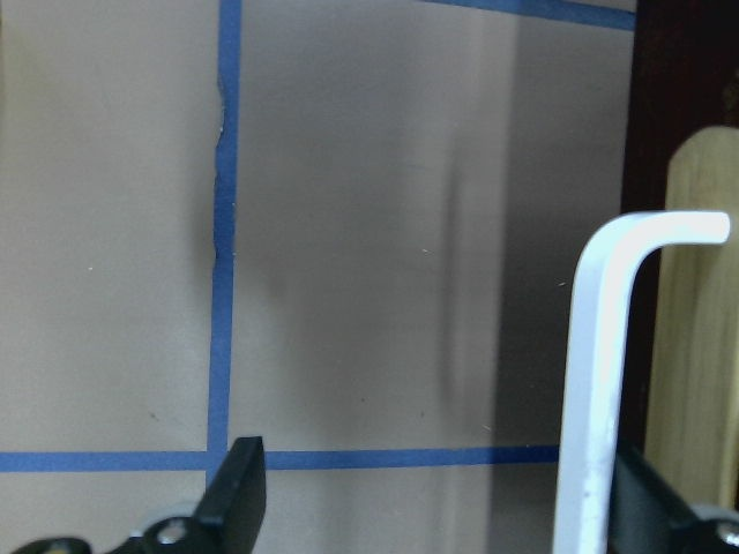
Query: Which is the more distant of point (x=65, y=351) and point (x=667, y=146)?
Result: point (x=65, y=351)
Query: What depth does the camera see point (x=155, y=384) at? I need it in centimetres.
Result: 27.2cm
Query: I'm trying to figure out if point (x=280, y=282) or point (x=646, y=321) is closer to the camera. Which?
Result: point (x=646, y=321)
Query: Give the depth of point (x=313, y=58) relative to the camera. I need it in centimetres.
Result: 26.6cm
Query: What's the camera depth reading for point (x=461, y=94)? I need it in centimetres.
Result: 28.1cm
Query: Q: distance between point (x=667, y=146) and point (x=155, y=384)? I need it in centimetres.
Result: 25.3cm
